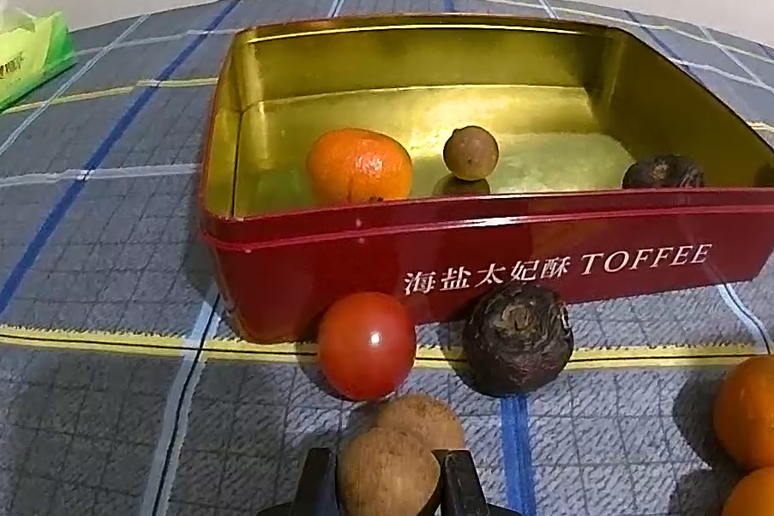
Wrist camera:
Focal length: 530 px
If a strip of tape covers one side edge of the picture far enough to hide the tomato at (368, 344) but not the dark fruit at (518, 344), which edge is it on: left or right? left
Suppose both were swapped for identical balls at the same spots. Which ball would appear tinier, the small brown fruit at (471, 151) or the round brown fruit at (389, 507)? the small brown fruit
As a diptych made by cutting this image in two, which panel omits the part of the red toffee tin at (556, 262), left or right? left
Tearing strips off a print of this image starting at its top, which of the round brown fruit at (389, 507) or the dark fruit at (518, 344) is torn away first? the dark fruit
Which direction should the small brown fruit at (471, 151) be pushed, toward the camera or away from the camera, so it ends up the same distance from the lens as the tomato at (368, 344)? toward the camera
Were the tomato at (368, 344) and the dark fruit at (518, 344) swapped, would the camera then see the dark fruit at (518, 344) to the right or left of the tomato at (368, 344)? left
